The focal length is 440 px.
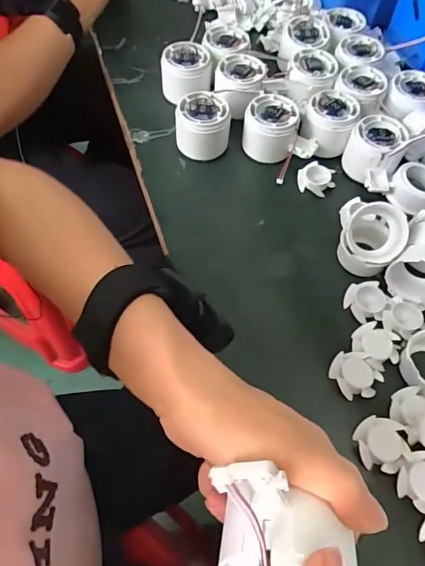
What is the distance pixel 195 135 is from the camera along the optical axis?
0.462 meters

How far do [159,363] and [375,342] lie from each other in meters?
0.240

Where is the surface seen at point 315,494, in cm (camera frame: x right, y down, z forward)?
(4.3, 8.9, 18.5)

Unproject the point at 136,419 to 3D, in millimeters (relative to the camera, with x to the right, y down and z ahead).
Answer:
(-92, 167, 535)

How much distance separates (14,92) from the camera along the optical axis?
20.66 inches

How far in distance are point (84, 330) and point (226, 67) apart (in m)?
0.381

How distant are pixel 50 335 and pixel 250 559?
94.0 cm

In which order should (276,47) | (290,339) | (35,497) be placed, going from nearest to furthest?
(35,497) < (290,339) < (276,47)

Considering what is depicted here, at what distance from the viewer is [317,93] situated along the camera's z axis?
0.484 meters

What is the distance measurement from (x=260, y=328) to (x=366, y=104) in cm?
28.7

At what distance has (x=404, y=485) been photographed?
1.072 feet

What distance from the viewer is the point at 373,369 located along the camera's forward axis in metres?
0.370

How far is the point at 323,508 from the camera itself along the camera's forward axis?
18.8 centimetres

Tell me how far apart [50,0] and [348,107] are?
0.377m

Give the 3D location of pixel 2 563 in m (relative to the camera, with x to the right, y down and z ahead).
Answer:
(-0.097, 0.129, 0.202)

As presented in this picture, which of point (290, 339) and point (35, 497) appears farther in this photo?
point (290, 339)

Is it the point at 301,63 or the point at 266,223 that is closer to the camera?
the point at 266,223

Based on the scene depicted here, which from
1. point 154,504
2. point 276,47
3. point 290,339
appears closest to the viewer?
point 290,339

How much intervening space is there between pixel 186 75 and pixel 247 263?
0.238 m

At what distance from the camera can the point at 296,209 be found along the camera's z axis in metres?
0.468

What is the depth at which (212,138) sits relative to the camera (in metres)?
0.470

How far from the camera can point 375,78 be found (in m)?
0.504

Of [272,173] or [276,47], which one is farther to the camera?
[276,47]
